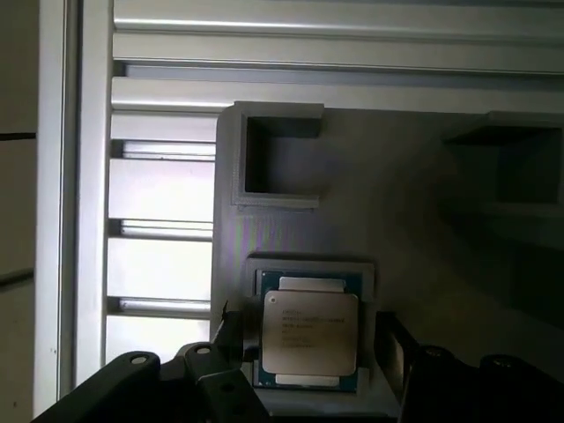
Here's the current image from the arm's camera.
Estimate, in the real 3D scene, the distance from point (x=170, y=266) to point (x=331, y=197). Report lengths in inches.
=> 3.4in
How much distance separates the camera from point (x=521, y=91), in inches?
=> 6.6in
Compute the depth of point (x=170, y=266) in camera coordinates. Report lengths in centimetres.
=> 17.6cm
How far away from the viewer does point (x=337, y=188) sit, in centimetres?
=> 16.6cm
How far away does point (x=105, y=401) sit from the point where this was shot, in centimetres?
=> 8.0cm
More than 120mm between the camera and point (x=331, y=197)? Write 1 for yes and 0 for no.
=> 1
